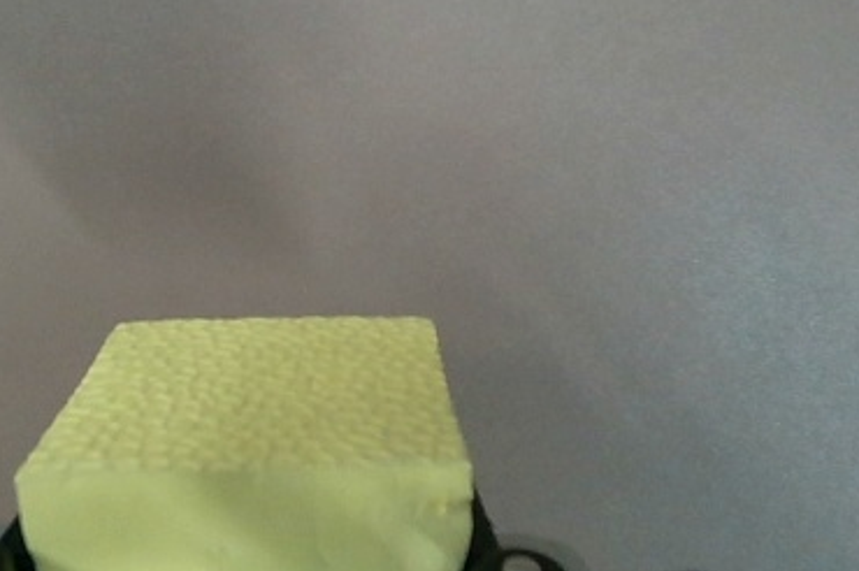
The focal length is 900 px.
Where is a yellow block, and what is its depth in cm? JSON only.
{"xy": [247, 493], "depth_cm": 11.4}
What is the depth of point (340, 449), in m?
0.119
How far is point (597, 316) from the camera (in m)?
0.276
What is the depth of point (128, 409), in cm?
13.0
